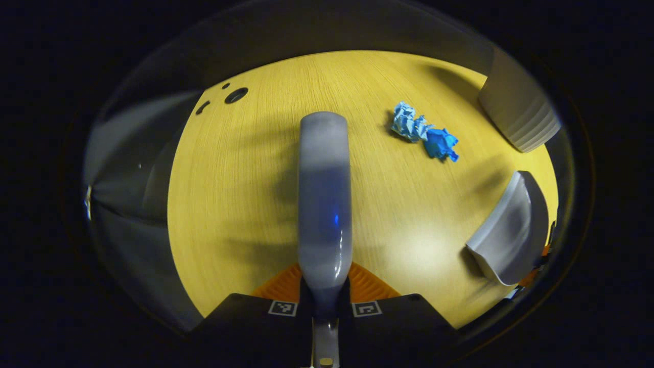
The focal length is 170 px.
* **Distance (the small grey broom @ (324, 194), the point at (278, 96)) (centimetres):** 21.4
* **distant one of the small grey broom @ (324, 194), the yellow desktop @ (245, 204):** yellow desktop
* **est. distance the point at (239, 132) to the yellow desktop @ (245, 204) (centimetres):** 12.2
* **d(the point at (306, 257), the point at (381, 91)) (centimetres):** 26.7
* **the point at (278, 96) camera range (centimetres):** 21.5
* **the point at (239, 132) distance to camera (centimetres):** 20.3
